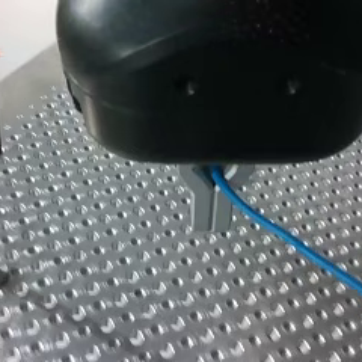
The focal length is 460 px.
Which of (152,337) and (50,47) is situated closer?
(152,337)

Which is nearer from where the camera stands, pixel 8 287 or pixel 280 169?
pixel 8 287

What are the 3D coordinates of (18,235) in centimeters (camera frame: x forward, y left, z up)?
(32.3, 11.5, -3.9)

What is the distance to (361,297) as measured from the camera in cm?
33.6

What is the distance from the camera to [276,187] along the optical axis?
1.357 ft

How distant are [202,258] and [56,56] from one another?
30.6 centimetres

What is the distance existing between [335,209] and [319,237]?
4.4 centimetres

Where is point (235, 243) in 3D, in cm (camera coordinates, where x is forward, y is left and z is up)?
(35.4, -4.3, -4.9)

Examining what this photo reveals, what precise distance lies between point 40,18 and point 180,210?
115.6 centimetres

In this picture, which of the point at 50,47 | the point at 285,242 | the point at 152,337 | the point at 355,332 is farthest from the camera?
the point at 50,47

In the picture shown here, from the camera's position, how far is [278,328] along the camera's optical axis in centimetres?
30.4

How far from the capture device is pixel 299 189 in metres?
0.418

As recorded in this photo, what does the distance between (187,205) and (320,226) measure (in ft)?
0.379

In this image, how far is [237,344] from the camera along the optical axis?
11.46 inches

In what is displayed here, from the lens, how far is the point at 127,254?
0.328 meters

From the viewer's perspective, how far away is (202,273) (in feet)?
1.072

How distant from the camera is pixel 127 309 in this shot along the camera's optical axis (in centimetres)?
29.4

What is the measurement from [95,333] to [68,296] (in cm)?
3.3

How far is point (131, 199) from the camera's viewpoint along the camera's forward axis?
0.372 meters

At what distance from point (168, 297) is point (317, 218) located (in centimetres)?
15.9

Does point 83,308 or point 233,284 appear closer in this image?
point 83,308

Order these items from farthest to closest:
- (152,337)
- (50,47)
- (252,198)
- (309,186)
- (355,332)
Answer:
(50,47) > (309,186) > (252,198) > (355,332) > (152,337)

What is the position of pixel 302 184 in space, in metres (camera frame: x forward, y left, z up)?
(0.425, -0.112, -0.004)
